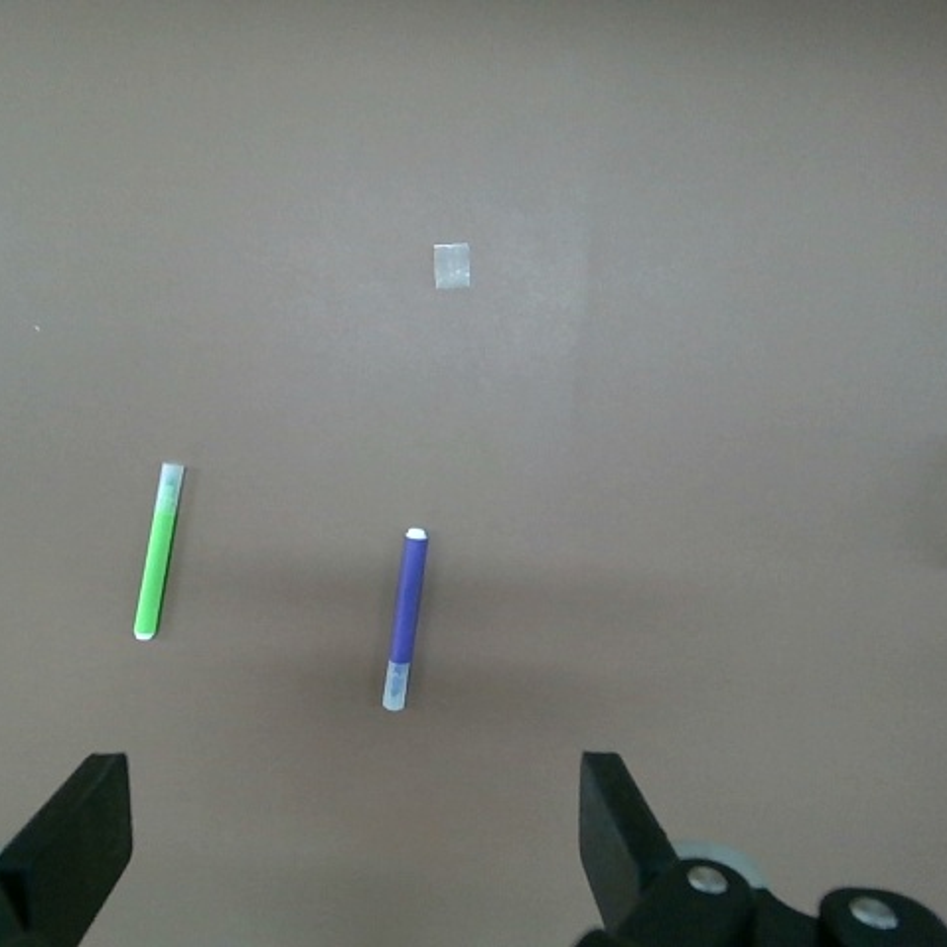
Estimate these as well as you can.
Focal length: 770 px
EE-frame delta to the green pen at x=172, y=472 (centimetres; use signs: + is right and up and forward) = (-15.8, 3.5, 39.3)
the blue pen at x=413, y=547 horizontal side vs hand = right
TCP advance needed to reach the blue pen at x=413, y=547 (centimetres) = 37.4
